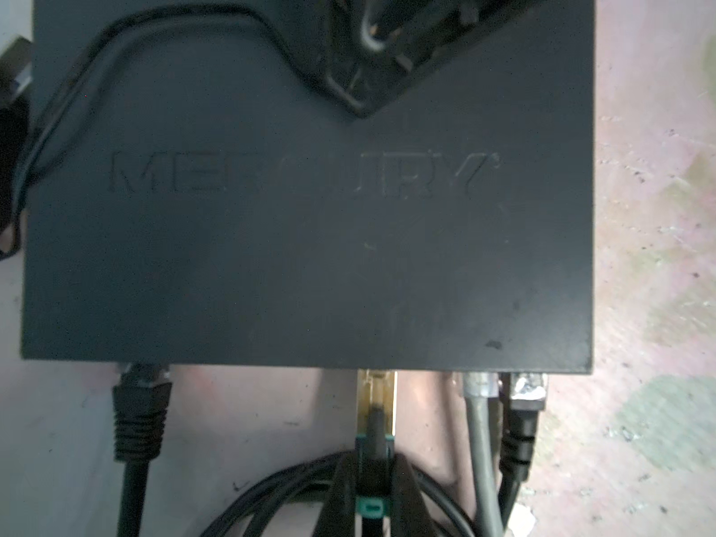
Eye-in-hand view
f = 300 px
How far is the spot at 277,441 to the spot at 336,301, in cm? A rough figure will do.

~6 cm

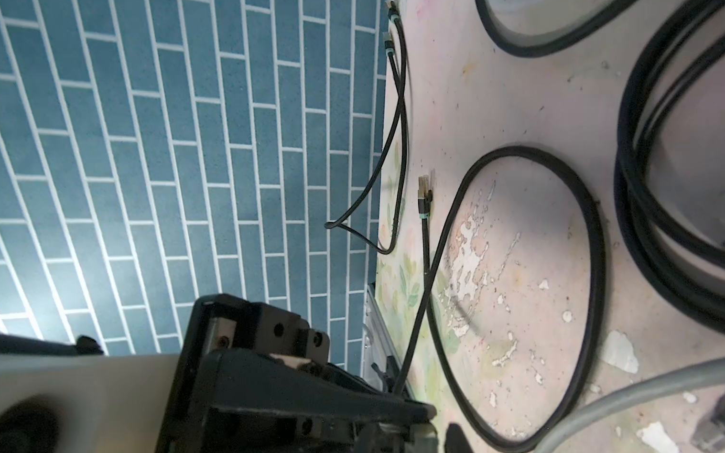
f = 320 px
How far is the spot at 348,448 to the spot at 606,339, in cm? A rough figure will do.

~13 cm

